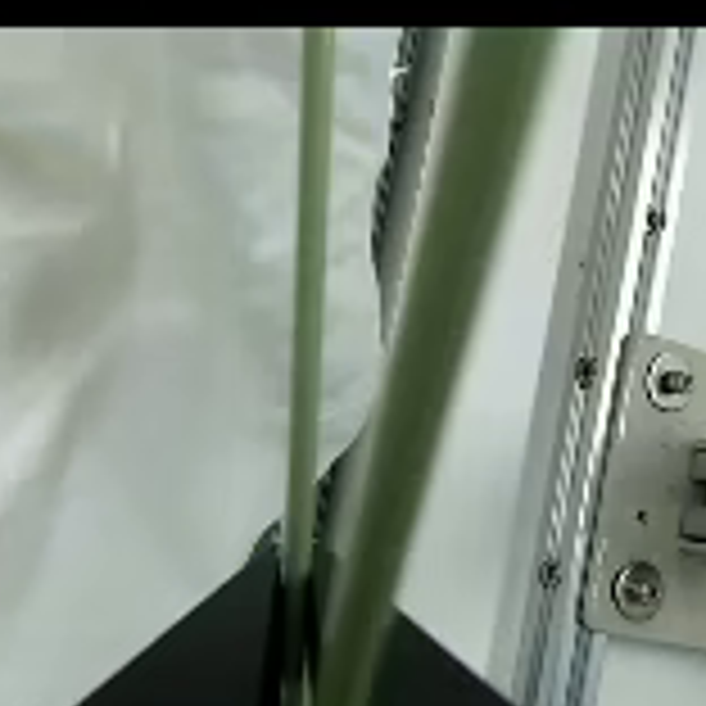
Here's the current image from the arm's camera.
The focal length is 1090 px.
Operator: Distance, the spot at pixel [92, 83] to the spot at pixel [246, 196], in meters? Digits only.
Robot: 0.053
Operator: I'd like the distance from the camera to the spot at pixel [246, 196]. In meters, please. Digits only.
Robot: 0.318
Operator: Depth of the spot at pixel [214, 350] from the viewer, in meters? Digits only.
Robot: 0.310
